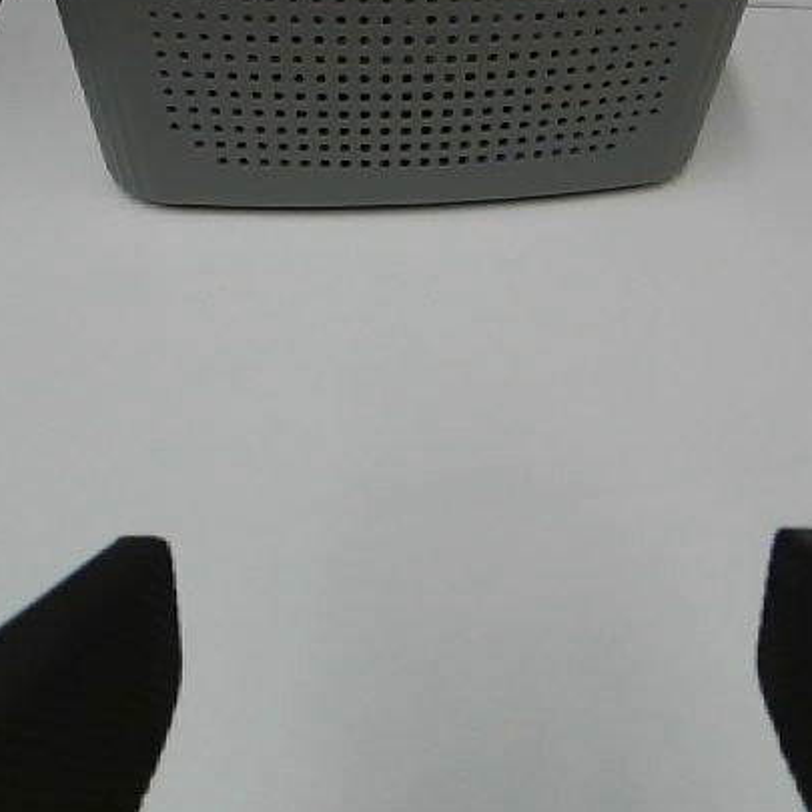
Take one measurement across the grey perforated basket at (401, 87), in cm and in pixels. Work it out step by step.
Real size ≈ 32.3 cm
Opposite edges: (73, 57), (726, 57)
Size in the image = 726 − 73 = 653 px
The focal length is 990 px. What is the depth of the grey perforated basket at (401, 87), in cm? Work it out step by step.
Depth = focal length × real size ÷ size in the image = 990 × 32.3 ÷ 653 = 49.0 cm
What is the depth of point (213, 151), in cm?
50.2
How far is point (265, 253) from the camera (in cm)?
52.0
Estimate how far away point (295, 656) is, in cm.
37.6
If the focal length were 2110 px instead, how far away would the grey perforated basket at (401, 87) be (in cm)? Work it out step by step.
Depth = focal length × real size ÷ size in the image = 2110 × 32.3 ÷ 653 = 104.4 cm
